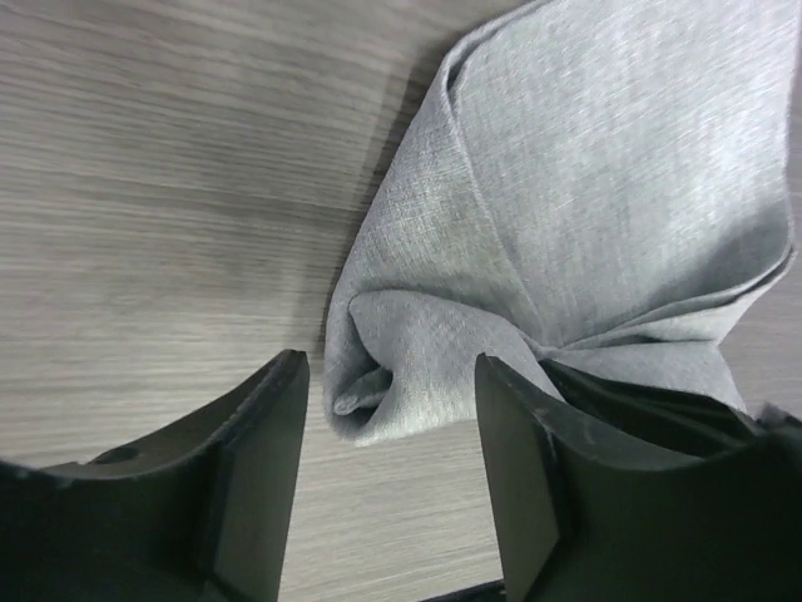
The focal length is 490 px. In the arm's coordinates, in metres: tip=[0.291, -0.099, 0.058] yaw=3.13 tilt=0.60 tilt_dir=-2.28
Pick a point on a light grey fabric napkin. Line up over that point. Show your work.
Light grey fabric napkin: pixel (580, 207)
Spot straight below the gripper: (355, 321)
Error right in the image ≈ 0.110 m
Error up in the image ≈ 0.028 m
Image right, in the arm's axes = (cos(yaw), sin(yaw)) = (cos(3.13), sin(3.13)) = (-1.000, 0.012)
Image up, in the arm's axes = (-sin(yaw), cos(yaw)) = (-0.012, -1.000)
Move = error right × image right + error up × image up = 0.110 × (-1.000, 0.012) + 0.028 × (-0.012, -1.000) = (-0.110, -0.027) m
Target = tip + move = (0.291, -0.099) + (-0.110, -0.027) = (0.181, -0.126) m
Distance to move = √((-0.110)² + (-0.027)²) = 0.113 m
Lined up before the move (within 0.02 m)? 0.113 ≥ 0.02, so no
